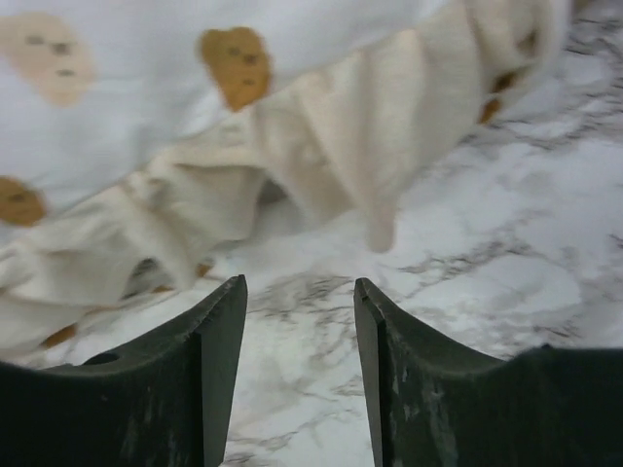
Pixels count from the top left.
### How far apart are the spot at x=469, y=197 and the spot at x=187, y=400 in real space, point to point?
Somewhere around 279 mm.

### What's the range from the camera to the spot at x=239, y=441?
It's about 348 mm away.

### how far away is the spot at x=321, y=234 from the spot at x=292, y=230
It comes to 26 mm.

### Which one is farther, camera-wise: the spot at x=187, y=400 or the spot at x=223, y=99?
My answer is the spot at x=223, y=99.

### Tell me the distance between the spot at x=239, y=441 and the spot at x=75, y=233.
About 239 mm apart.

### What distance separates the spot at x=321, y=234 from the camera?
Around 325 mm.

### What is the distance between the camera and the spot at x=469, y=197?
306 mm, roughly.

